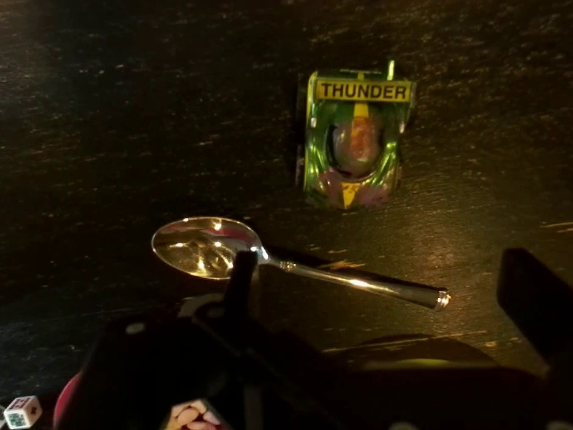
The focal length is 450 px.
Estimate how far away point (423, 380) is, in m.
0.09
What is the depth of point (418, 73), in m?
0.26
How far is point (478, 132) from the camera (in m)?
0.27
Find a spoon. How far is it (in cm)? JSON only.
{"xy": [199, 243], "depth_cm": 27.5}
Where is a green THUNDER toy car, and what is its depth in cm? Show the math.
Pixel: (355, 103)
Edge pixels: (355, 70), (355, 207)
Apparent size = 207 - 70 = 137 px
Real size: about 7.2 cm
Distance = focal length * real size / apparent size = 450 * 7.2 / 137 = 23.6 cm
